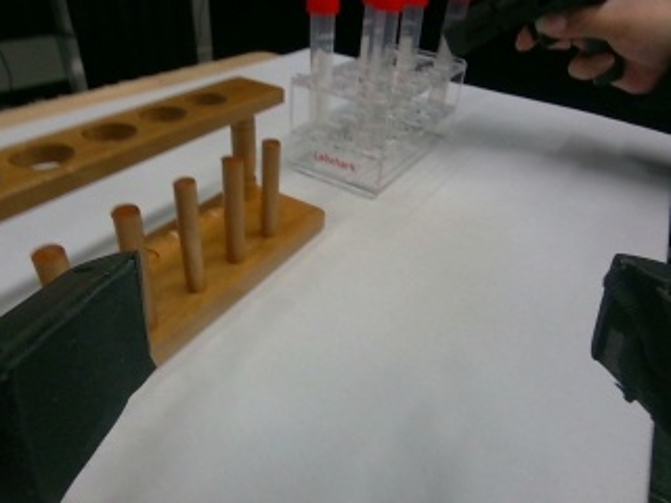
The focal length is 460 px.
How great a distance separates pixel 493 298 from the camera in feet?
0.840

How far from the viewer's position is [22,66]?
5.049ft

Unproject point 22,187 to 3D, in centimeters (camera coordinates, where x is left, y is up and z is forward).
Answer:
(10.7, 2.2, 15.2)

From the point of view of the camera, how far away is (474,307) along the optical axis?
250 millimetres

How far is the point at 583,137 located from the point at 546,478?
1.339 feet

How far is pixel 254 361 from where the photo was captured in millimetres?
208

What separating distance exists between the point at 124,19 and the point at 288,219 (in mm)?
2416

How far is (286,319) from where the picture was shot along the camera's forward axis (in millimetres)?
232

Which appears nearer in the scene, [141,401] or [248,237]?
[141,401]

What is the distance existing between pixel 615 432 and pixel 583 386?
2.4 centimetres

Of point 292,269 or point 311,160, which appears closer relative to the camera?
point 292,269

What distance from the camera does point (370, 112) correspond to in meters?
0.316

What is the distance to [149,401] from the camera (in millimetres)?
187

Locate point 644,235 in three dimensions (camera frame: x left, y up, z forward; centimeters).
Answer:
(-21.8, 1.1, 32.3)

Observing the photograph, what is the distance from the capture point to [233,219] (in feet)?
0.733

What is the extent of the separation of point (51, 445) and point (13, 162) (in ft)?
0.485

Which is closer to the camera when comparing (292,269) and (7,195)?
(7,195)

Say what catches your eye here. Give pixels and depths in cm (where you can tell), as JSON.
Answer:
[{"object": "wooden rack", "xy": [95, 137], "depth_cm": 19.7}, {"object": "clear rack", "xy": [370, 137]}]
